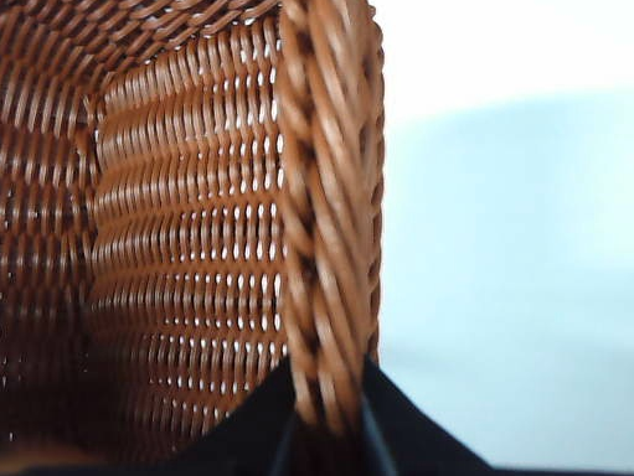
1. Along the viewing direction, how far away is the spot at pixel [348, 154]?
approximately 4.2 inches
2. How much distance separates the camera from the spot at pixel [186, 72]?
approximately 9.4 inches
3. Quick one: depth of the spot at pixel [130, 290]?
approximately 9.8 inches
